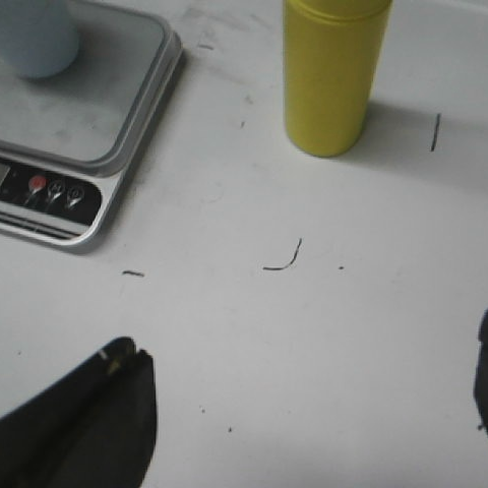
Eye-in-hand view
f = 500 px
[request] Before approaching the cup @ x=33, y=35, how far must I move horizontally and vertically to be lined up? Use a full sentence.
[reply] To line the gripper up with the cup @ x=33, y=35, it should move 17.9cm to the left and 7.6cm up.
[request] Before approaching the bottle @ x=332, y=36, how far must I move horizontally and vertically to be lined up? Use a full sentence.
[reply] To line the gripper up with the bottle @ x=332, y=36, it should move 1.3cm to the right and 7.5cm up.
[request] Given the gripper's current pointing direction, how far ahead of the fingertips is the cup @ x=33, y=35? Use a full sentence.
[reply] The fingertips would draw even with the cup @ x=33, y=35 after a forward move of 25.2cm.
